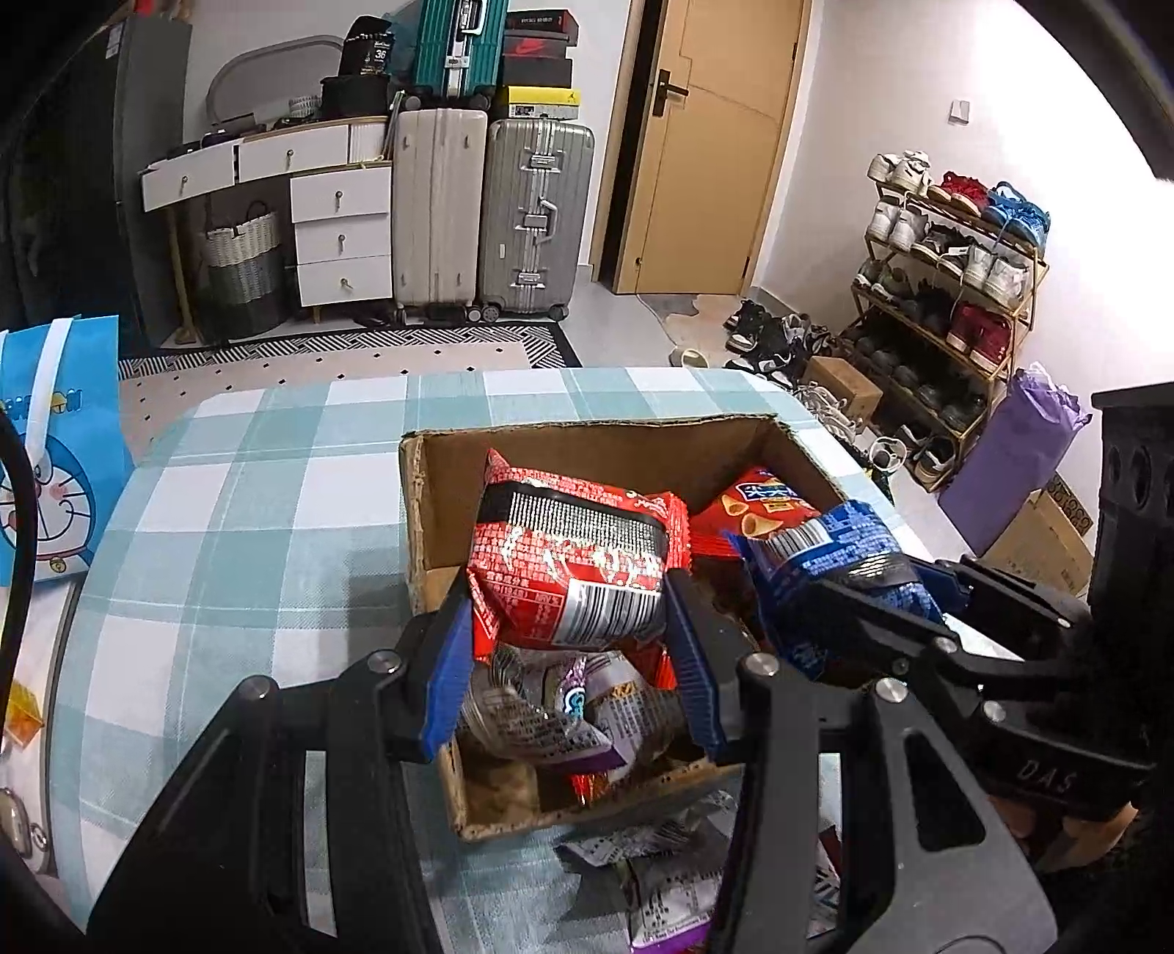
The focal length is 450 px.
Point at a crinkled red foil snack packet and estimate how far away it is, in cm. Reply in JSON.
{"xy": [569, 561], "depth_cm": 10.8}
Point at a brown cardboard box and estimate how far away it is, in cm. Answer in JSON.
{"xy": [837, 376], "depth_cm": 130.5}
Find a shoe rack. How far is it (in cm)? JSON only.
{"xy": [890, 385], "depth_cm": 130.5}
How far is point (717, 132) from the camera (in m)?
1.615
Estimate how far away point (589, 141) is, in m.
1.224
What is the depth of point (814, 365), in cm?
136.4
